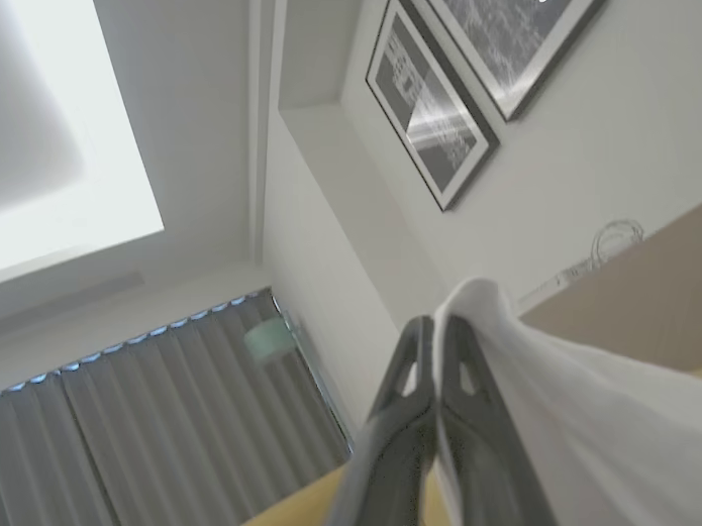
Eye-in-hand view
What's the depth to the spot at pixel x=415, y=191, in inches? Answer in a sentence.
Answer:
Relative to the camera, the spot at pixel x=415, y=191 sits at a depth of 77 inches.
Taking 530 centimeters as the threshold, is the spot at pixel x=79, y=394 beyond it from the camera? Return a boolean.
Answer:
false
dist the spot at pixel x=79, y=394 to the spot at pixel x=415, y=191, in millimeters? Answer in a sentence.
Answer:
A string stretched from the spot at pixel x=79, y=394 to the spot at pixel x=415, y=191 would measure 2173 millimeters.
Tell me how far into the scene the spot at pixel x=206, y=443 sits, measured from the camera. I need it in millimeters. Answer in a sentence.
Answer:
The spot at pixel x=206, y=443 has a depth from the camera of 2889 millimeters.
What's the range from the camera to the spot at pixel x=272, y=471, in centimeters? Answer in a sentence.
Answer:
Looking through the camera, the spot at pixel x=272, y=471 is about 288 centimeters away.
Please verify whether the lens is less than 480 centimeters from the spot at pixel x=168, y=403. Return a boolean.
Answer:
true
